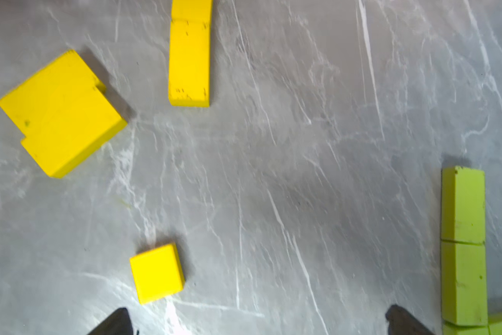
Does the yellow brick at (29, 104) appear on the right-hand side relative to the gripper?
No.

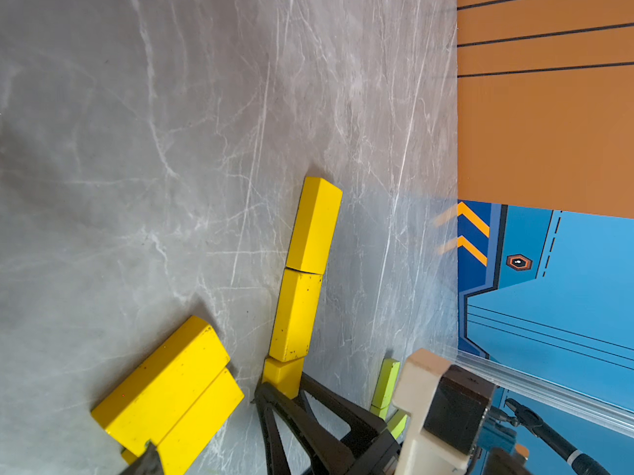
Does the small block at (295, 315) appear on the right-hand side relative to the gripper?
No.

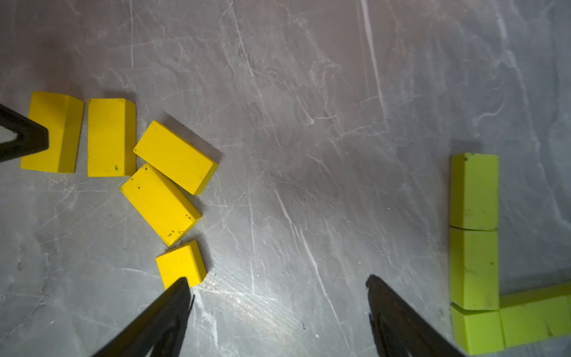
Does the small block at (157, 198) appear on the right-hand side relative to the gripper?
No.

